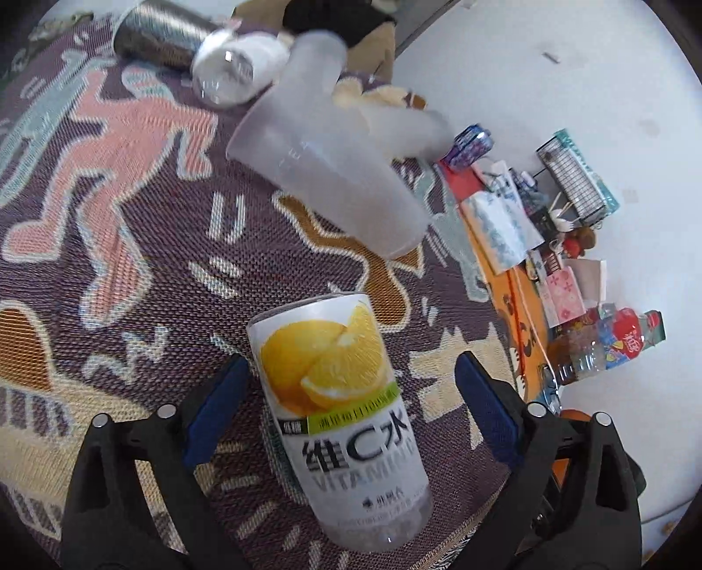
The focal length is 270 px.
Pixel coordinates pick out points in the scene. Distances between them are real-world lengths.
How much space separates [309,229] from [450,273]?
18.5 centimetres

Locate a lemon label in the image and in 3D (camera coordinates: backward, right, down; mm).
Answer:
(342, 412), at (-93, -3, 49)

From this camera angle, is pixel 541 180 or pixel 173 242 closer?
pixel 173 242

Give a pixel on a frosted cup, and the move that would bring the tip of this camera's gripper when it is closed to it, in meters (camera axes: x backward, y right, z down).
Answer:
[324,175], offset (-0.046, -0.018, -0.108)

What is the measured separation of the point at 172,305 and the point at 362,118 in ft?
0.794

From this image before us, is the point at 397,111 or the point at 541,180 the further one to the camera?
the point at 541,180

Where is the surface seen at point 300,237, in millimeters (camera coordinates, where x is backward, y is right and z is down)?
(-194, -37, -32)

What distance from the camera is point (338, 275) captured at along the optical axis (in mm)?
201

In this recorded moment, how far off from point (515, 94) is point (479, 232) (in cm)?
89.3

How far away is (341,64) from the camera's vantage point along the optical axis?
0.895ft

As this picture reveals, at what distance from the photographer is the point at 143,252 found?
11.9cm

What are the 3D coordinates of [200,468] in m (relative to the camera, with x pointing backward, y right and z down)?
(-0.095, -0.075, 0.094)

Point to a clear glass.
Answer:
[223,70]

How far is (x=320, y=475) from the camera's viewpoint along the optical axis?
8.8 centimetres

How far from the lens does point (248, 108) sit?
0.710 feet

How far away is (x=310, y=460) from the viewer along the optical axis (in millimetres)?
90

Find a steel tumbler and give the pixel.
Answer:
(162, 32)

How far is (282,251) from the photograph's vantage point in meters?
0.179

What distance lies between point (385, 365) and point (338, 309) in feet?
0.102

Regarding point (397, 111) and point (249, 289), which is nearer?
point (249, 289)

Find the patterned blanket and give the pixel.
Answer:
(109,210)

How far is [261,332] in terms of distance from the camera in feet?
0.335
